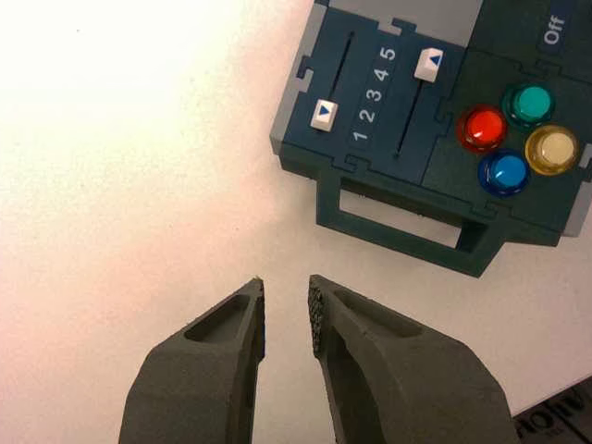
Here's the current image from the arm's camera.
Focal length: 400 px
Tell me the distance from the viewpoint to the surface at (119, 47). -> 37.1 cm
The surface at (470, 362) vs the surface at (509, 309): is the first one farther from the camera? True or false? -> false
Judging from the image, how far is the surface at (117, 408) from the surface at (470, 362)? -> 39.4 cm
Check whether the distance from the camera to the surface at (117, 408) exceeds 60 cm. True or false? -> false
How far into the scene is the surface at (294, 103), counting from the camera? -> 28.4 cm
